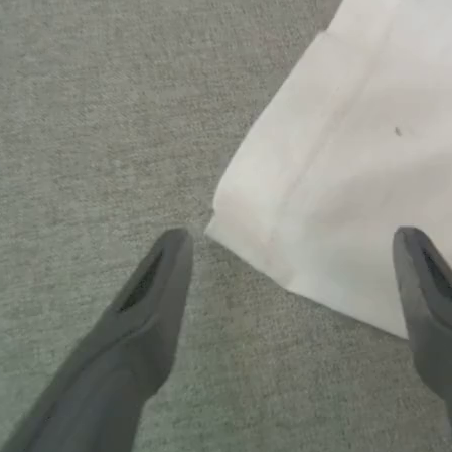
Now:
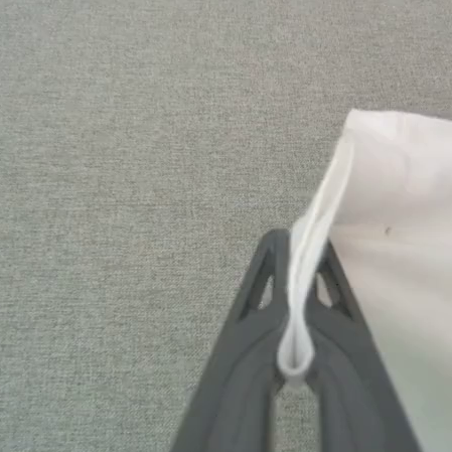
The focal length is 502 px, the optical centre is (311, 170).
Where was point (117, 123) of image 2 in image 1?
out of view
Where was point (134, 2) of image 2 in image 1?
out of view
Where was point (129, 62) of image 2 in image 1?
out of view
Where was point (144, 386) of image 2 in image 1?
out of view
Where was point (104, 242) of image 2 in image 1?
out of view
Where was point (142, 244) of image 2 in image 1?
out of view
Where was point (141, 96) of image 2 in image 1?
out of view
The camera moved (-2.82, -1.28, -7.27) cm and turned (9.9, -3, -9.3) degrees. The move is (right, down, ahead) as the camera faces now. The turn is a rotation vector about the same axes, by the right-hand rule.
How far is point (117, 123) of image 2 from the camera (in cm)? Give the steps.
Same point in image 1: out of view, so can't triangulate
Depth ≈ 24.0 cm
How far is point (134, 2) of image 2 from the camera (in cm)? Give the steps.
Same point in image 1: out of view, so can't triangulate
Depth ≈ 29.8 cm
